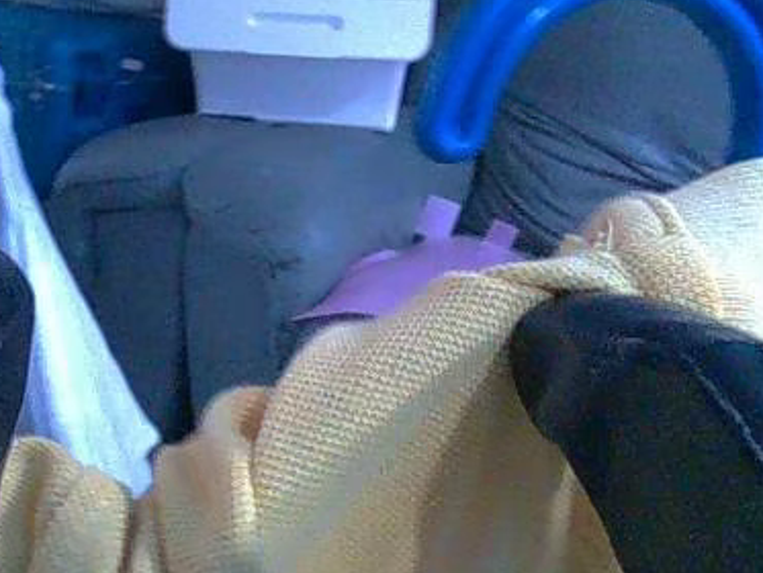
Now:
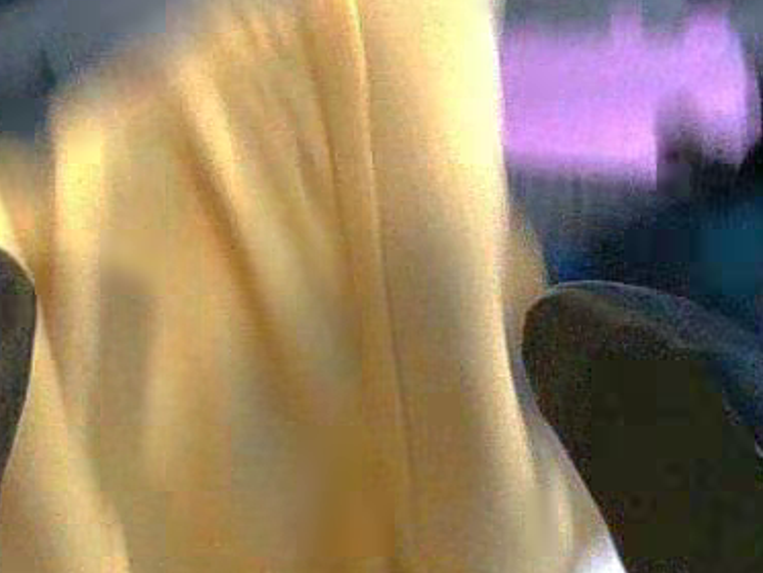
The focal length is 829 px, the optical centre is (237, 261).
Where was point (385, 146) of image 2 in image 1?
hidden
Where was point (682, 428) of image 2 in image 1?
on the gripper
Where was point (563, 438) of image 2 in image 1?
on the gripper
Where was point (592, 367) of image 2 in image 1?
on the gripper
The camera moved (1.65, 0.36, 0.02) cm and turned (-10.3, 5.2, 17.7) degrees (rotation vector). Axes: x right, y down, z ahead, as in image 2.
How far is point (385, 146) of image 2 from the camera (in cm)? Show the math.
Match in image 1: hidden, so can't triangulate
Depth by eye ≈ 11.5 cm
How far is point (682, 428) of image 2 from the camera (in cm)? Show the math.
Match in image 1: it moves with the camera, so can't triangulate
Depth by eye ≈ 7.6 cm
